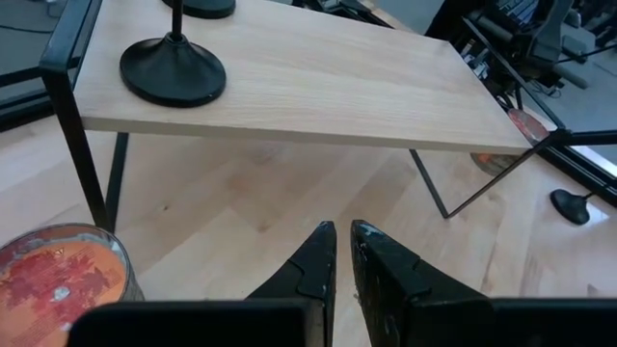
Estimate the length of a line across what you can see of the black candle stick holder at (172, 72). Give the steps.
Real span: about 5.8 cm
Edge pixels: (130, 89), (199, 46)
Span in pixels = sqrt((199 - 130)^2 + (89 - 46)^2) = 81 px
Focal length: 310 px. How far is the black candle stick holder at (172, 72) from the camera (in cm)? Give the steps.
Depth = focal length * real span / span in pixels = 310 * 5.8 / 81 = 22.2 cm
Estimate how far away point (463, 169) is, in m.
0.523
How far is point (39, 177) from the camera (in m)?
0.299
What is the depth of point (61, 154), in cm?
31.9
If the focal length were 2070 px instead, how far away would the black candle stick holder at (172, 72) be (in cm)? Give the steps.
Depth = focal length * real span / span in pixels = 2070 * 5.8 / 81 = 148.2 cm
